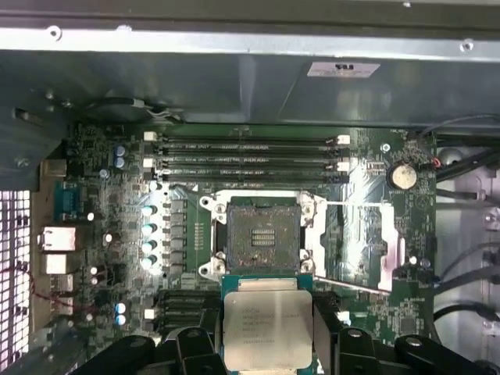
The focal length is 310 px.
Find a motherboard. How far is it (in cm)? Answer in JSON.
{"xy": [176, 208], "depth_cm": 24.9}
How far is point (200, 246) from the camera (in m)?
0.251
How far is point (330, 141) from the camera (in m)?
0.248
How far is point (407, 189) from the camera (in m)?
0.255
